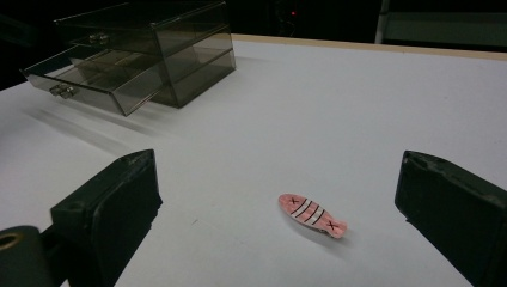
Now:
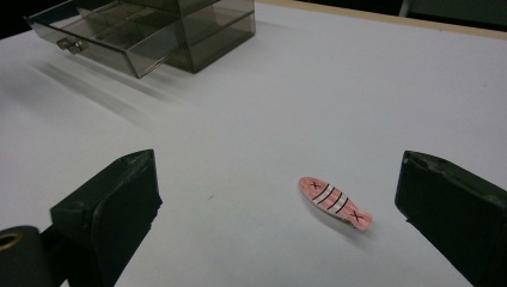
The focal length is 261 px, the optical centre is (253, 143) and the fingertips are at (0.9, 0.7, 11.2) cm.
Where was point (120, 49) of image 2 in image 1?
[107, 91]
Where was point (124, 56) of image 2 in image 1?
[111, 97]
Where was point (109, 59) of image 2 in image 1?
[98, 100]
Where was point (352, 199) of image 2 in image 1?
[328, 210]
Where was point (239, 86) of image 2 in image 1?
[222, 116]
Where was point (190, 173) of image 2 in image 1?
[176, 200]
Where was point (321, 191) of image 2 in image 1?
[299, 206]
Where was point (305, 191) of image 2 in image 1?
[284, 207]
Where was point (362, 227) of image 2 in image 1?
[338, 235]
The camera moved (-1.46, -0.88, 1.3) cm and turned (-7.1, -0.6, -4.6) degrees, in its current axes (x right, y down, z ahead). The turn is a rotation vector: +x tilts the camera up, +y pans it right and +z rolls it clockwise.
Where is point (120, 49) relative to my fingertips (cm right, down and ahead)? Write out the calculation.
Same point in image 1: (107, 91)
Lens distortion: small
With the camera's turn undone = (107, 91) rotated by (7.1, 0.6, 4.6) degrees = (111, 45)
Parallax in x = 111 - 120 = -9 px, too small to triangulate
Depth by eye ~ 24.2 cm
Right of the camera ~ -12.5 cm
Down from the camera ~ -8.8 cm
From the fingertips = (right, down, depth) - fingertips = (-12.5, -8.8, 24.2) - (0.9, 0.7, 11.2) = (-13.4, -9.5, 13.0) cm
Is that point where the fingertips would close? no
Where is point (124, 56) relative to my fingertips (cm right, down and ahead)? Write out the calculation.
Same point in image 1: (111, 97)
Lens distortion: small
With the camera's turn undone = (111, 97) rotated by (7.1, 0.6, 4.6) degrees = (115, 52)
Parallax in x = 115 - 124 = -9 px, too small to triangulate
Depth by eye ~ 24.2 cm
Right of the camera = (x - centre x) * depth / focal length = (124 - 253) * 24.2 / 261 = -12.0 cm
Down from the camera = (y - centre y) * depth / focal length = (56 - 143) * 24.2 / 261 = -8.1 cm
From the fingertips = (right, down, depth) - fingertips = (-12.0, -8.1, 24.2) - (0.9, 0.7, 11.2) = (-12.9, -8.8, 13.0) cm
Is that point where the fingertips would close? no
